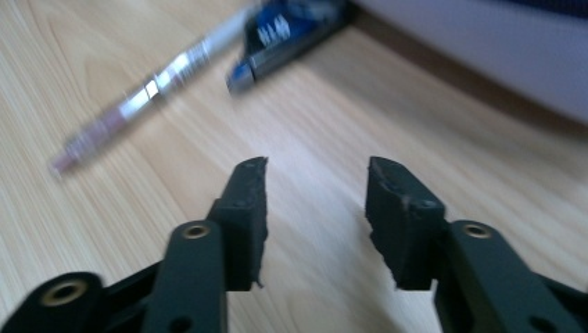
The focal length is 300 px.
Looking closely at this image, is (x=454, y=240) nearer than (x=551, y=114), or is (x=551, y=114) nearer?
(x=454, y=240)

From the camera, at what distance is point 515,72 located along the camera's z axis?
0.122 metres

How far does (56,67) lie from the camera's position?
0.569 ft

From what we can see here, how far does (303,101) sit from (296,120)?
11 mm

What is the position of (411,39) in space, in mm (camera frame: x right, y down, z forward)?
(65, -70, 166)

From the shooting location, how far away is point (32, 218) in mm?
126

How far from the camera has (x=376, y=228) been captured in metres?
0.088

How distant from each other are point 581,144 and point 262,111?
0.140 metres

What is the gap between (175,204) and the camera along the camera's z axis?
12.5 cm

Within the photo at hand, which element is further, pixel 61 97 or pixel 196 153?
pixel 61 97

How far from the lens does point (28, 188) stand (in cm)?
13.4

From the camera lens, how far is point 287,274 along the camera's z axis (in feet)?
0.358

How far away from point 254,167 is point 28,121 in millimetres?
141

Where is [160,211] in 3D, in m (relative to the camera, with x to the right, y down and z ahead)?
(-0.055, 0.019, 0.124)

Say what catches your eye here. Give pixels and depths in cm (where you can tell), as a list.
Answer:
- pen (149,86): 14.6 cm
- pencil case (499,47)

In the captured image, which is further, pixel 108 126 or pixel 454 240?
pixel 108 126

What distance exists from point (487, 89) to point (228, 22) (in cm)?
14.1

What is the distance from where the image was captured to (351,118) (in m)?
0.142
